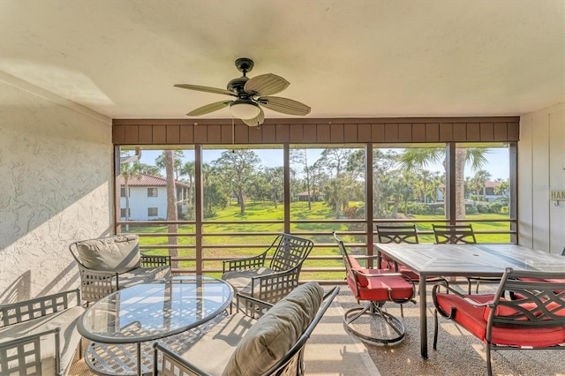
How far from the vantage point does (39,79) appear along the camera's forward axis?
2.44 metres

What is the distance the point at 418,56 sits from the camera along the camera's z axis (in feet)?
6.73

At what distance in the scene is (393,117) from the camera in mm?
3867

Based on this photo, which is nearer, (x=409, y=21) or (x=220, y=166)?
(x=409, y=21)

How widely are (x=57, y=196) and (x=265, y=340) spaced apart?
10.5 feet

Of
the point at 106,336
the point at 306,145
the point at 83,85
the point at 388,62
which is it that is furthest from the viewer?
the point at 306,145

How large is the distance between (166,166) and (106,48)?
2297 mm

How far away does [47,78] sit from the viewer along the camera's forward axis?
2.43 m

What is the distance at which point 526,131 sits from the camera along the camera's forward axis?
375 centimetres

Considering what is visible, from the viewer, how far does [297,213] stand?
4.04 m

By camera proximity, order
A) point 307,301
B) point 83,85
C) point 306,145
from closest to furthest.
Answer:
point 307,301 < point 83,85 < point 306,145

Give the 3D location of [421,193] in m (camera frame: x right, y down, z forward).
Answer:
(2.30, 0.10, 4.07)

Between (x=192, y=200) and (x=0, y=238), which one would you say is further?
(x=192, y=200)

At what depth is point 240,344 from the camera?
1.07 meters

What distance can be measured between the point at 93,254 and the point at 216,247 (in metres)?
1.64

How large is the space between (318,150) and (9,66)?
3584mm

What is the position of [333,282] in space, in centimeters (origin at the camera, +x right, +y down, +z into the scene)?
(82, 151, 396)

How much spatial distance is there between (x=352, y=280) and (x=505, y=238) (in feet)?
10.7

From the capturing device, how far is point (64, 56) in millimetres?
2016

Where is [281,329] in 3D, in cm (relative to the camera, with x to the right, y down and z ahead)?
(-1, 61, 105)

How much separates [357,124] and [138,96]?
3.07m

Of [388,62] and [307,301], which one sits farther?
[388,62]

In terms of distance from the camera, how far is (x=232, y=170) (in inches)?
161
